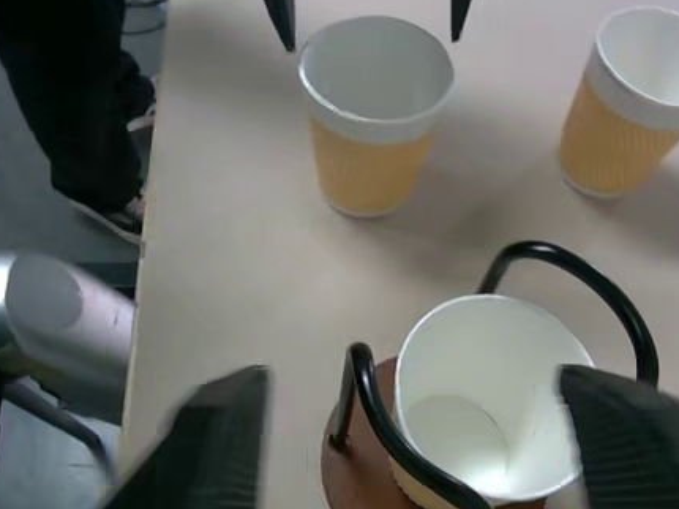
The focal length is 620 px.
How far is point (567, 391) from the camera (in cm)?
10.1
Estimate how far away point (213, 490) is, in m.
0.07
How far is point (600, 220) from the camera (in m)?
0.37
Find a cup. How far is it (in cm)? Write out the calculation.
Pixel: (659, 70)
Opposite edges: (589, 59), (676, 141)
Apparent size = √((676 - 589)² + (141 - 59)²) = 120 px
Actual size ≈ 6.3 cm
Distance = focal length × actual size / apparent size = 620 × 6.3 / 120 = 32.5 cm
